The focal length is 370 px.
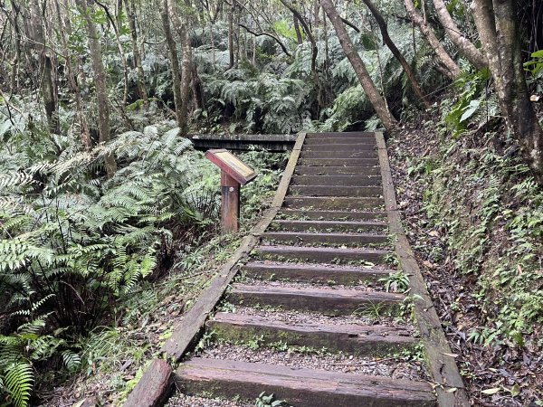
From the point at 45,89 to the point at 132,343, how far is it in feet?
21.0

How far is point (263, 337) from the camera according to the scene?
3.03 m

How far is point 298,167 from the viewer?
7.03m

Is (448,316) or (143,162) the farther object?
(143,162)

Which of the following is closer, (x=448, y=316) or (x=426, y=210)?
(x=448, y=316)

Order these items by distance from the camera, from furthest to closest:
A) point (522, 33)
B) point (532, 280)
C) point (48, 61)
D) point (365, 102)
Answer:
point (365, 102), point (48, 61), point (522, 33), point (532, 280)

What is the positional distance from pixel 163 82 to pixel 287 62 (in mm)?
4660

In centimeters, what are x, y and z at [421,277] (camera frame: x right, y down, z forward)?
(144, 71, 356)

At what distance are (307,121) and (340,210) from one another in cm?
572

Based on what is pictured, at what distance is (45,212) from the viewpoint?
445cm

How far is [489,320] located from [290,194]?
3.71 m

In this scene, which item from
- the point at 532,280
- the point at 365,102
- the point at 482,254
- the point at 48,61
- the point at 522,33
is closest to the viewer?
the point at 532,280

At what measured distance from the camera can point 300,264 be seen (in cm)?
409

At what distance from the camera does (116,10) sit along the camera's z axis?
10828mm

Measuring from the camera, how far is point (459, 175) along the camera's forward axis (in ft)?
15.9

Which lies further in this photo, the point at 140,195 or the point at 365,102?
the point at 365,102

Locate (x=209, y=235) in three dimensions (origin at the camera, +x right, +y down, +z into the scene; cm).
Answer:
(-90, 46, 536)

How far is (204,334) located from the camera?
308 centimetres

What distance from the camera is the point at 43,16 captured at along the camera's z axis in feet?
23.0

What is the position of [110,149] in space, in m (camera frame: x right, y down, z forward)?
(-2.51, -0.84, 5.81)

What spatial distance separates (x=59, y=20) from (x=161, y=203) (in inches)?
214

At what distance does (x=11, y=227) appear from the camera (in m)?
4.29

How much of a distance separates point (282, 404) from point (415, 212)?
3578 millimetres
